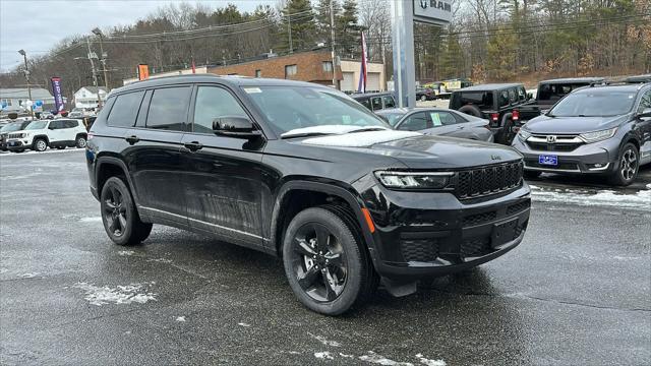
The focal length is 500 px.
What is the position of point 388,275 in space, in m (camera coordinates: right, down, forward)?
(0.42, 0.62, 3.36)

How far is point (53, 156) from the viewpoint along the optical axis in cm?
2317

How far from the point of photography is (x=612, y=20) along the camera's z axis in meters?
57.1

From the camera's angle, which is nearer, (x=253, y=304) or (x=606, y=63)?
(x=253, y=304)

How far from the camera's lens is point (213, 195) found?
4.46 metres

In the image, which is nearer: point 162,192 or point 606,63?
point 162,192

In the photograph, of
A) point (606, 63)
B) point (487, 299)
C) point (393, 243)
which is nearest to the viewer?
point (393, 243)

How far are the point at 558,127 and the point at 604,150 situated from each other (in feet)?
2.75

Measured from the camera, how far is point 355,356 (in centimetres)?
313

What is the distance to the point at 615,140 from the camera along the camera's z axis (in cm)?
838

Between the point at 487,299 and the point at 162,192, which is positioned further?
the point at 162,192

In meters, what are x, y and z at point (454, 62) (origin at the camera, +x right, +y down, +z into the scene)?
(19.14, -17.93, 74.50)

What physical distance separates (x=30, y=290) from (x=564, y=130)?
8074 mm

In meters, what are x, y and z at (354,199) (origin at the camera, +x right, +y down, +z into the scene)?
(0.20, 0.11, 3.42)

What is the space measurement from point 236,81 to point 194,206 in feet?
4.03

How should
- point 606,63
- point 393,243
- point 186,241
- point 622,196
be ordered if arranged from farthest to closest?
1. point 606,63
2. point 622,196
3. point 186,241
4. point 393,243

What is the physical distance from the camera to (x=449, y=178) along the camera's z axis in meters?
3.33

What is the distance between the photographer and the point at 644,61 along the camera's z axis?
54.8 metres

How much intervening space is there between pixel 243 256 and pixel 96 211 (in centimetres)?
427

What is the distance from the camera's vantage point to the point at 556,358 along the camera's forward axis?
3.02 m

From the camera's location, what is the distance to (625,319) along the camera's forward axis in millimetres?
3535

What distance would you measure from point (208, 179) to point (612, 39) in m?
65.8

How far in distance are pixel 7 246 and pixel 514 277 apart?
19.7ft
